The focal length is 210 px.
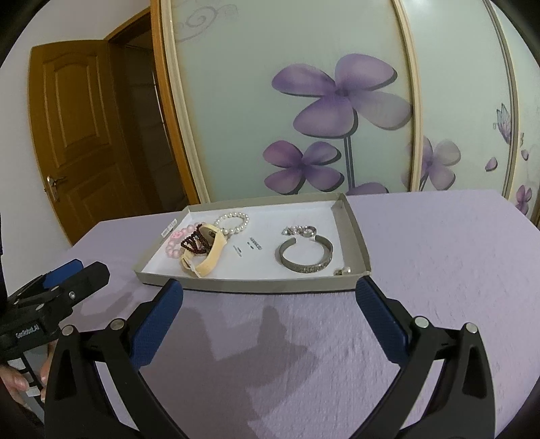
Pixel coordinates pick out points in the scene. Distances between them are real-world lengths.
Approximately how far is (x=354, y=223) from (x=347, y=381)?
20.0cm

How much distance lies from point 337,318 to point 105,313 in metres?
0.30

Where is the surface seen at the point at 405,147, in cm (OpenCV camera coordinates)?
(48.6, -25.8, 59.8)

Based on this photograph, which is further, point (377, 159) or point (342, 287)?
point (377, 159)

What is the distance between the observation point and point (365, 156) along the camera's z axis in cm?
64.6

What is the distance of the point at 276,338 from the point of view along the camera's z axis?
0.17 metres

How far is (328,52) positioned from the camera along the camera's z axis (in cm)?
47.8

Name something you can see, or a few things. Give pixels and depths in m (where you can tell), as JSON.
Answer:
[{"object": "open silver cuff", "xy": [307, 258], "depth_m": 0.255}, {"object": "dark red bead bracelet", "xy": [196, 243]}, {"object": "white pearl bracelet", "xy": [233, 221]}, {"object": "wooden door", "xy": [74, 135]}, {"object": "lilac tablecloth", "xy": [439, 270], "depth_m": 0.184}, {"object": "cream band", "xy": [211, 258]}]

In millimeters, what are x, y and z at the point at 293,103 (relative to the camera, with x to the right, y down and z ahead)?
(75, -367, 587)

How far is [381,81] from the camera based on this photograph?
1.632 ft

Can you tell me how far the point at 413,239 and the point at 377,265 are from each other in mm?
80

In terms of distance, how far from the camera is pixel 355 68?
492 millimetres

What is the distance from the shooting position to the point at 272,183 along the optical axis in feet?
2.44

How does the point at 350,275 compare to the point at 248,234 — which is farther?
the point at 248,234

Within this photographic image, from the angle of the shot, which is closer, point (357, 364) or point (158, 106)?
point (357, 364)

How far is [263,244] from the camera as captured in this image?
0.959ft

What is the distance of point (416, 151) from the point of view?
1.915 feet

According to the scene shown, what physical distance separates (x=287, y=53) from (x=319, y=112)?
0.746ft
